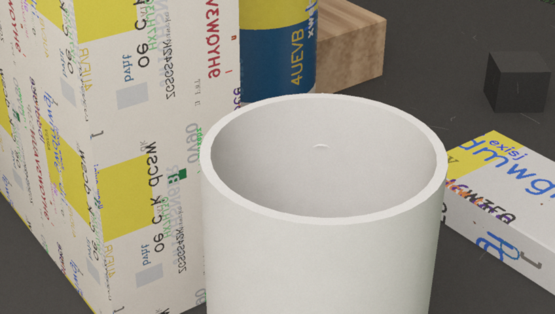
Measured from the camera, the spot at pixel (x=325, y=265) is 215 millimeters away.
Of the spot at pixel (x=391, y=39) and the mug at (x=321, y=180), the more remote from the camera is the spot at pixel (x=391, y=39).
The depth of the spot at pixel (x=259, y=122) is 262 millimeters.
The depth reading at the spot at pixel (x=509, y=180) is 383 millimeters.
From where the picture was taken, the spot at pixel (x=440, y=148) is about 239 millimeters away.
